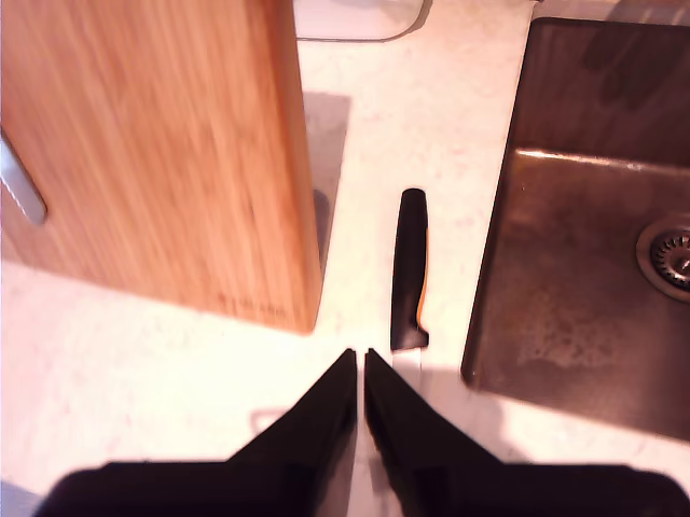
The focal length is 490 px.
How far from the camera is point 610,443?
27.9 cm

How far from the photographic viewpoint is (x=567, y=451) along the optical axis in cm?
28.0

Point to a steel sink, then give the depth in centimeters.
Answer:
[582, 269], 56.5 centimeters

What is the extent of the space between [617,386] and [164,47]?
50.3 cm

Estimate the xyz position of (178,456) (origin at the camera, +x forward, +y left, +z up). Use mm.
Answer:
(306, 107, -123)

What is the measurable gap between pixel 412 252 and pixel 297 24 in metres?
0.27

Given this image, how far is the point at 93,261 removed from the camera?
1.163 ft

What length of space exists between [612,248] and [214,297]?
0.47m

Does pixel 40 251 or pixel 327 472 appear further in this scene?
pixel 40 251

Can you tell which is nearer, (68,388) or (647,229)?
(68,388)

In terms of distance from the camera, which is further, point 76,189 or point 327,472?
point 76,189

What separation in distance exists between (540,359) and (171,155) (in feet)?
1.40

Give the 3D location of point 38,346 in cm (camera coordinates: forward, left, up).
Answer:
(35.8, 22.7, -6.4)

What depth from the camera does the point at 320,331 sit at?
0.34 meters

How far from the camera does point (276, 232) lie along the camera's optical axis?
0.27 meters

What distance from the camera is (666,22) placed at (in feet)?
1.55

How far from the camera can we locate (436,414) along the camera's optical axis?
92mm

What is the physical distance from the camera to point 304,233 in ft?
0.93

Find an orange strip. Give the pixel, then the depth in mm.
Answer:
(423, 294), 331 mm
